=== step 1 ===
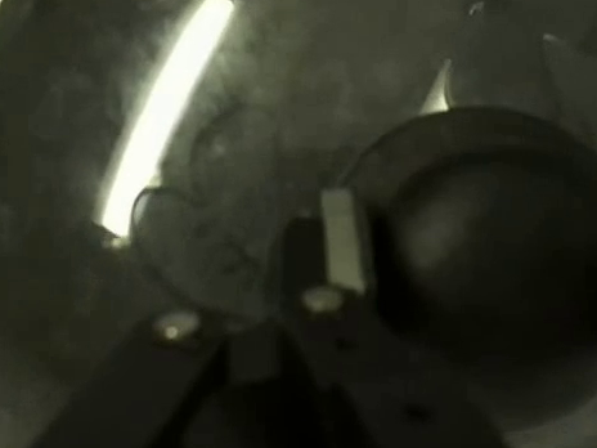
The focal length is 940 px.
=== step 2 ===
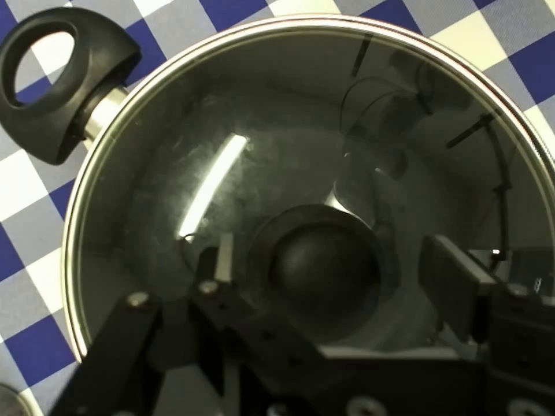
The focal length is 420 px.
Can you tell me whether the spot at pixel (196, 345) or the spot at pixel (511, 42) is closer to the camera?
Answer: The nearer one is the spot at pixel (196, 345).
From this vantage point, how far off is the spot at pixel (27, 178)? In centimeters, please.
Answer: 31.4 cm.
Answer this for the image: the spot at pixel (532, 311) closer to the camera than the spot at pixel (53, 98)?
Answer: Yes.
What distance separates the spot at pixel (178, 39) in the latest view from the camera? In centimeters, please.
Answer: I'd estimate 31.9 cm.
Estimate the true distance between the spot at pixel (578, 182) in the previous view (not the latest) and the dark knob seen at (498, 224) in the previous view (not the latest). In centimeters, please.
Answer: 1.7 cm
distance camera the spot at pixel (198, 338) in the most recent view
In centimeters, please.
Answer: Estimated at 11.4 cm.
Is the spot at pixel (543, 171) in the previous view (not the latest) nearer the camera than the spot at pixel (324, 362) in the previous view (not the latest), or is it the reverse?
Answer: The spot at pixel (324, 362) in the previous view (not the latest) is closest.
